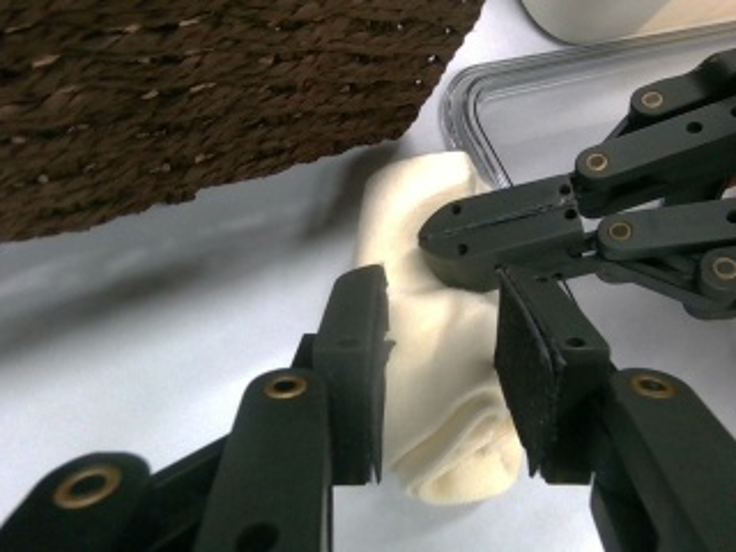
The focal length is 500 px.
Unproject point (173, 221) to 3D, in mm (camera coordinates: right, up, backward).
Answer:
(-57, 16, -149)

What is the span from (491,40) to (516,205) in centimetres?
12.8

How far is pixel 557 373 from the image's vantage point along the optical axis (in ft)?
0.232

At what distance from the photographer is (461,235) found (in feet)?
0.355

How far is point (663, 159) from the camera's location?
11.5 centimetres

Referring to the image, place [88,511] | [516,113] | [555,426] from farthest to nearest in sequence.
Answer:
1. [516,113]
2. [555,426]
3. [88,511]

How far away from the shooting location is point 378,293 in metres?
0.090

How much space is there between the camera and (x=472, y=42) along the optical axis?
0.211 metres

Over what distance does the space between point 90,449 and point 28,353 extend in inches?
1.14

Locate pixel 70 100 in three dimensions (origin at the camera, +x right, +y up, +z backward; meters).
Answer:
(-0.059, 0.035, -0.102)

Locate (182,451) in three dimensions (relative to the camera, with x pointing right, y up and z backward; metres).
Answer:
(-0.048, -0.045, -0.131)

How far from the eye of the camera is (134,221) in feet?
0.480

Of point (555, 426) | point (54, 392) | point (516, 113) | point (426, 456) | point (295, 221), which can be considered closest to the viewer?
point (555, 426)

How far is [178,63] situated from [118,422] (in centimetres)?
8.8

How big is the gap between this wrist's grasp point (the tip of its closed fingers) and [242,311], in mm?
62

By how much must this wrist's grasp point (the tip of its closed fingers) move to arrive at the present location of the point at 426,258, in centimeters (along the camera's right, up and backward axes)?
(-0.2, 1.1, -0.3)

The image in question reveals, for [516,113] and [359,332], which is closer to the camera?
[359,332]

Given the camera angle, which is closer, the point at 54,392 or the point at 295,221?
the point at 54,392

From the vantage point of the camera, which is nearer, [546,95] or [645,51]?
[546,95]

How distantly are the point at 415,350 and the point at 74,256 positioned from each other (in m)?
0.098

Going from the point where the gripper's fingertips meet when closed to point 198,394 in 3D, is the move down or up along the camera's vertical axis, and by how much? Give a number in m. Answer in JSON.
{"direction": "down", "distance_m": 0.024}

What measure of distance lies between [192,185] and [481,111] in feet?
0.390

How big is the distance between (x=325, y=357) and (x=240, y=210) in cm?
9.5

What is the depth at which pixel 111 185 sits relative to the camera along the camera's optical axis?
12.6 cm

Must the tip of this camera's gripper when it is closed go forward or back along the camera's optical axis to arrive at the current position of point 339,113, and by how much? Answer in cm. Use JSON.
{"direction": "forward", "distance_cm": 3.6}

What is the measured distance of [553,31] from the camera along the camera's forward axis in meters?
0.222

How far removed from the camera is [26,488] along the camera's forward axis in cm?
12.0
